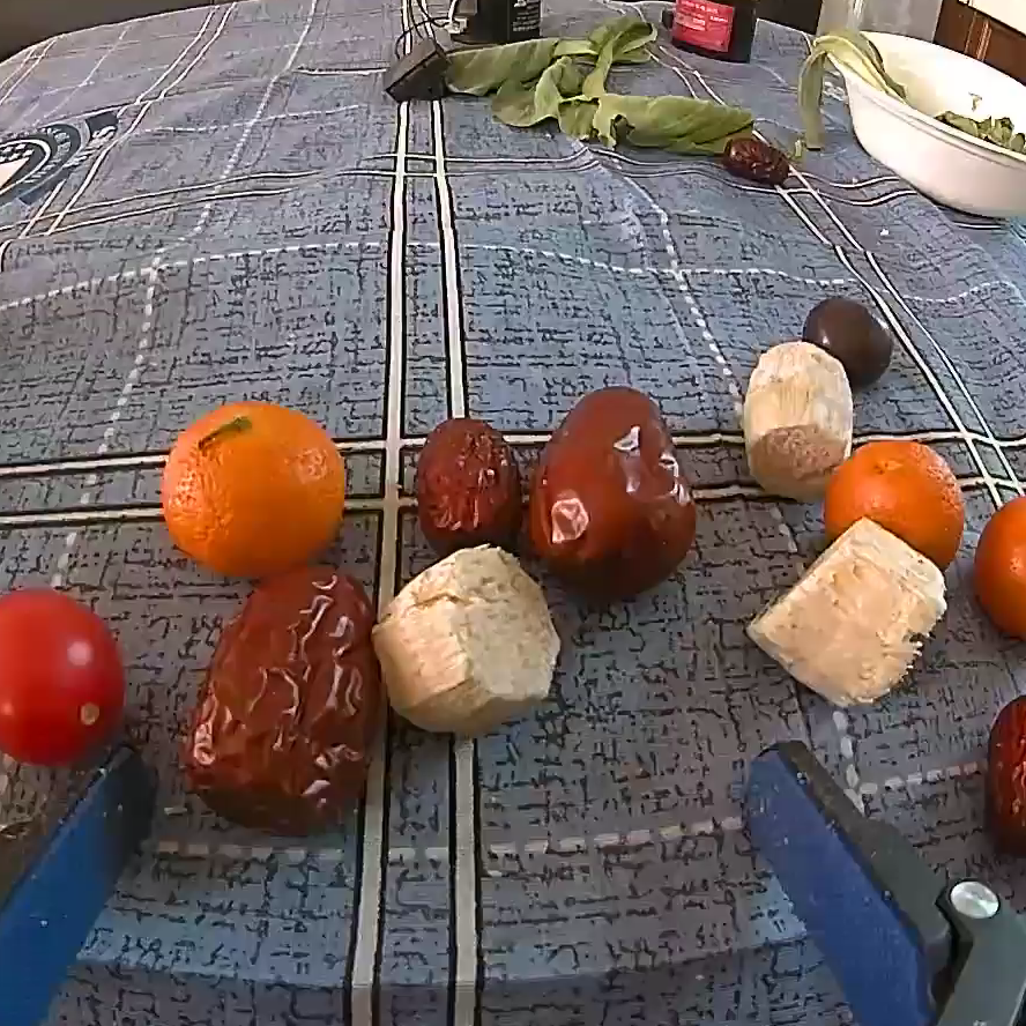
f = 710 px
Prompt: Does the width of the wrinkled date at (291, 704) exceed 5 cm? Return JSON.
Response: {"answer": false}

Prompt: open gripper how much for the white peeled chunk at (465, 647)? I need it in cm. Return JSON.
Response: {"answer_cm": 2.8}

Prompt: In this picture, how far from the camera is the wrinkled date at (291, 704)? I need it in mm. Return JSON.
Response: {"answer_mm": 96}

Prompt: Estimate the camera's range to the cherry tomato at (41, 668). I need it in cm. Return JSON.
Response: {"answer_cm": 9.7}

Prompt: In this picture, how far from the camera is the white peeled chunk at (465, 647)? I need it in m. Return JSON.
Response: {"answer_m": 0.102}

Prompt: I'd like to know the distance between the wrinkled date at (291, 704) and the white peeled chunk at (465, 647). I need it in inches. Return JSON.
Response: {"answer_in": 1.0}

